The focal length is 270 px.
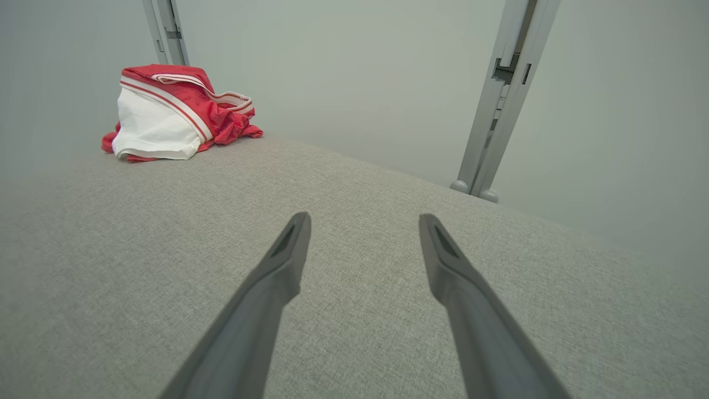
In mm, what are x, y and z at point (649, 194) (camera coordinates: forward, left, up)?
(467, -534, 6)

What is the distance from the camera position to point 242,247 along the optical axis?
24.2cm

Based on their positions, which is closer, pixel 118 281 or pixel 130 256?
pixel 118 281

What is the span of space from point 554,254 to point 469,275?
24.7cm

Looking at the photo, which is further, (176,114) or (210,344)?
(176,114)

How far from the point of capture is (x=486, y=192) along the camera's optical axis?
0.62 m

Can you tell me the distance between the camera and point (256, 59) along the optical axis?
2.609ft

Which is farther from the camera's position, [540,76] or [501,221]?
[540,76]

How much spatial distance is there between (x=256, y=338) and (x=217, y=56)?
3.380ft

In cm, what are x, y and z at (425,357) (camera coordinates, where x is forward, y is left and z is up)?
(16.9, -4.5, -10.1)

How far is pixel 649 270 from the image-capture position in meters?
0.25

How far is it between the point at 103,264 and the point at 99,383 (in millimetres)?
107

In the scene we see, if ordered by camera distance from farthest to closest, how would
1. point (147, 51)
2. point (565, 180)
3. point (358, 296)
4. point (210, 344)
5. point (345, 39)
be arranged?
point (147, 51) → point (345, 39) → point (565, 180) → point (358, 296) → point (210, 344)

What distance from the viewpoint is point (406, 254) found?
0.24m

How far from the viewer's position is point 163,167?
36.4 cm

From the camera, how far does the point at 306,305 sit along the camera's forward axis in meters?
0.20

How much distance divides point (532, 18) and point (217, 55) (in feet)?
2.84

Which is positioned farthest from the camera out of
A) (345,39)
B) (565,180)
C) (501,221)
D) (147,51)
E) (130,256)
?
(147,51)

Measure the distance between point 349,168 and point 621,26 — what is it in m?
0.47

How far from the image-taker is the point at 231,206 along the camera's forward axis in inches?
11.42

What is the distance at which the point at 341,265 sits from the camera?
229mm

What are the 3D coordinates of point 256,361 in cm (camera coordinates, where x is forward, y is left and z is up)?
(6.1, 2.2, -3.7)

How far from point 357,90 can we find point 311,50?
16.0 cm
